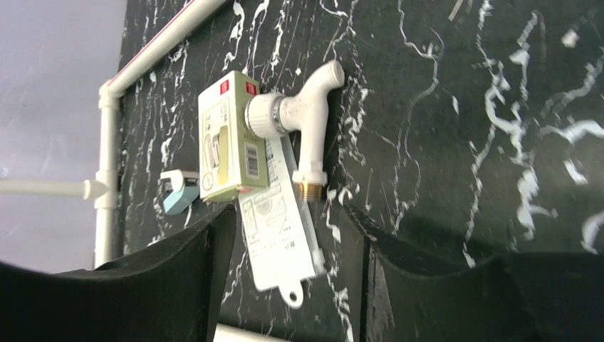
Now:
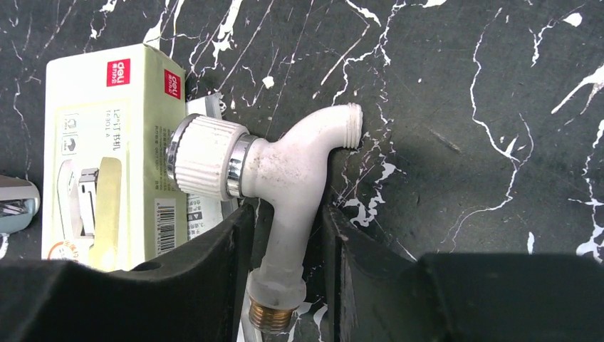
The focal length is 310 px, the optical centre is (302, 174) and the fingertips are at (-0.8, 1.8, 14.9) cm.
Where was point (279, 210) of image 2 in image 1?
[302, 127]
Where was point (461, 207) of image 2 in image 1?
[409, 99]
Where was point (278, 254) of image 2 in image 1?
[304, 152]
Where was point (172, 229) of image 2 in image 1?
[255, 160]
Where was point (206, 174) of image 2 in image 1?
[262, 119]
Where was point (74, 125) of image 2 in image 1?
[209, 118]
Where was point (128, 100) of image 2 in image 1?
[229, 97]
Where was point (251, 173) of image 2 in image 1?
[283, 113]
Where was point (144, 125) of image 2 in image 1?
[236, 106]
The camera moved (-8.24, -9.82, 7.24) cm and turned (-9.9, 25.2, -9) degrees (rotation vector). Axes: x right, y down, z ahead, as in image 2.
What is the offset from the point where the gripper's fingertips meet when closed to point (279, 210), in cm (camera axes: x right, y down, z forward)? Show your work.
Same point in image 1: (302, 127)
Lens distortion: small
Without the rotation = (302, 127) rotated by (9.9, -25.2, 9) degrees = (167, 50)
Disparity in y = 50 - 210 = -160 px
Pixels from centre = 50 - 174 = -124 px
Depth = (focal length · move down - pixels from centre · move ahead) / disparity = (310 · (-9.82) - (-124) · 7.24) / (-160) = (-3044.2 - (-897.76)) / (-160) = -2146.44 / (-160) = 13.4 cm
Right of the camera = (x - centre x) · depth / focal length = (279 - 302) · 13.4 / 310 = -1.0 cm
Down from the camera = (y - centre y) · depth / focal length = (210 - 174) · 13.4 / 310 = 1.6 cm
Offset = (right, down, depth) - fingertips = (-1.0, 1.6, 13.4) - (-0.8, 1.8, 14.9) = (-0.2, -0.2, -1.5) cm
Would the fingertips close on that exact spot? maybe
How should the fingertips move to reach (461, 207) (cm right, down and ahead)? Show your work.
Same point in image 1: (409, 99)
Lens distortion: small
Without the rotation = (409, 99) rotated by (9.9, -25.2, 9) degrees = (285, 52)
Disparity in x = 285 - 461 = -176 px
Pixels from centre = 285 - 302 = -17 px
Depth = (focal length · move right - pixels from centre · move ahead) / disparity = (310 · (-8.24) - (-17) · 7.24) / (-176) = (-2554.4 - (-123.08)) / (-176) = -2431.32 / (-176) = 13.8 cm
Right of the camera = (x - centre x) · depth / focal length = (461 - 302) · 13.8 / 310 = 7.1 cm
Down from the camera = (y - centre y) · depth / focal length = (207 - 174) · 13.8 / 310 = 1.5 cm
Offset = (right, down, depth) - fingertips = (7.1, 1.5, 13.8) - (-0.8, 1.8, 14.9) = (7.9, -0.3, -1.1) cm
Would the fingertips close on that exact spot? no
